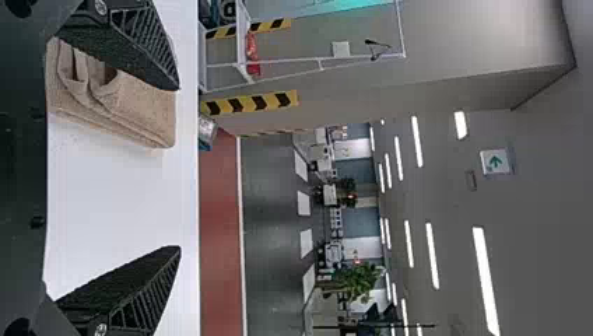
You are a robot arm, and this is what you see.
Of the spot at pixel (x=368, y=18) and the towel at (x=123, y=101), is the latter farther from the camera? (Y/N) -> N
